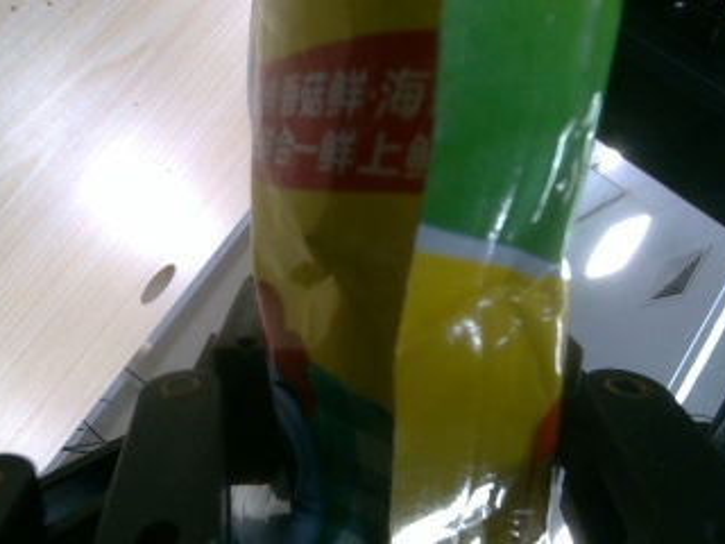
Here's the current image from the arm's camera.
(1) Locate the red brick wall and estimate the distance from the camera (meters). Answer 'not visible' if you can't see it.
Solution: not visible
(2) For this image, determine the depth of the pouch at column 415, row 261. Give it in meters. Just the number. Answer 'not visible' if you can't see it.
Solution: 0.058
